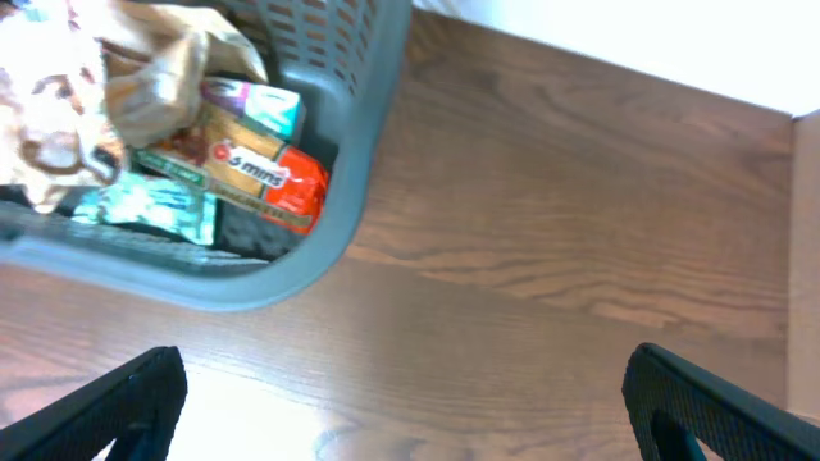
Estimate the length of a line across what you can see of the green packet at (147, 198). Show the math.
Real size ≈ 4.7 cm
Endpoints: (143, 224), (152, 177)
Apparent size = √((152 - 143)² + (224 - 177)²) = 48 px
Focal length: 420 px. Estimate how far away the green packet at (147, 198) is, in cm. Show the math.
Distance = focal length · real size / apparent size = 420 · 4.7 / 48 = 41.1 cm
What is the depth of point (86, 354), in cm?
44.2
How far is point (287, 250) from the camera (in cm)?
45.8
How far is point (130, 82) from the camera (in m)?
0.361
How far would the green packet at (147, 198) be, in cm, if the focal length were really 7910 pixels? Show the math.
Distance = focal length · real size / apparent size = 7910 · 4.7 / 48 = 774.5 cm
